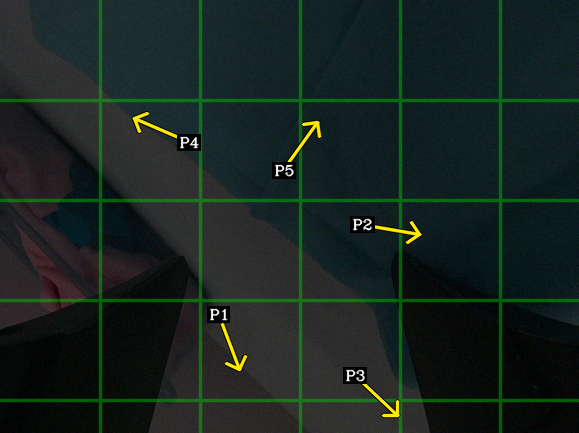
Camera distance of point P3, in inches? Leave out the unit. 9.4
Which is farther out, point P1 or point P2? point P1
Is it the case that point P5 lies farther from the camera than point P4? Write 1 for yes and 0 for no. 0
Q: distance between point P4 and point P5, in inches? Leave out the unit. 5.2
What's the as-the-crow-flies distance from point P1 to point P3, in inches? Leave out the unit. 9.1
